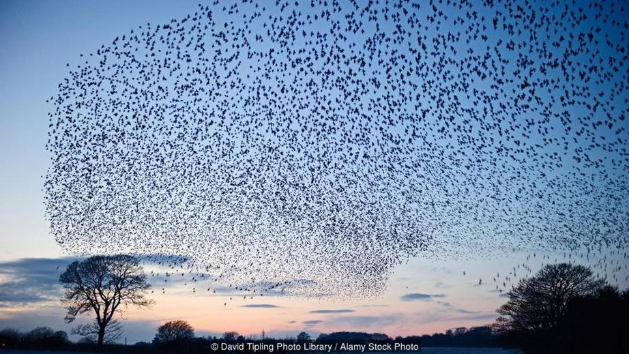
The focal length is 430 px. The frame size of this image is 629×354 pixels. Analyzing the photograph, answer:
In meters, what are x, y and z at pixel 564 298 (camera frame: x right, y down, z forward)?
(26.56, 12.90, 45.62)

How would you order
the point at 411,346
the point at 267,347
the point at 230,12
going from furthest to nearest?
1. the point at 411,346
2. the point at 267,347
3. the point at 230,12

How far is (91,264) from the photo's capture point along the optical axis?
1601 inches

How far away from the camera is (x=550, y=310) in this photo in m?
45.5

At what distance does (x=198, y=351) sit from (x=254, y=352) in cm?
537

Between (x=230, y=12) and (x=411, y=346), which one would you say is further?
(x=411, y=346)

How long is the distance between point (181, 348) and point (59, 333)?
23416mm

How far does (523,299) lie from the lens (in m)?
47.2

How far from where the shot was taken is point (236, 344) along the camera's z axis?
40375 mm

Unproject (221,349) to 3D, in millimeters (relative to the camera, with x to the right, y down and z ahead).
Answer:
(-8518, 15787, 39281)

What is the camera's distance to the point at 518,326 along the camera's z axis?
4597cm

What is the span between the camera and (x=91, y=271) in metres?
40.5

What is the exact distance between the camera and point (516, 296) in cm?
4825

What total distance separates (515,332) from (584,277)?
9.61 m

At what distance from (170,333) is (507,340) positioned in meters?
46.3

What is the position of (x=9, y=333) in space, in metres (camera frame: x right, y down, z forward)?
(-41.01, 21.12, 57.81)

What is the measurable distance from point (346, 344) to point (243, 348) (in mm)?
17638

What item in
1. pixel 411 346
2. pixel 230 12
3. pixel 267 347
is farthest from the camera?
pixel 411 346

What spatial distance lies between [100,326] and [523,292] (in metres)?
43.7

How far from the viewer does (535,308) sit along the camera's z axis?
4609cm

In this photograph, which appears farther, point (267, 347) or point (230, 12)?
point (267, 347)

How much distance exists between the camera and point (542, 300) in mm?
46281

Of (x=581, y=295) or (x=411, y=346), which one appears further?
(x=411, y=346)
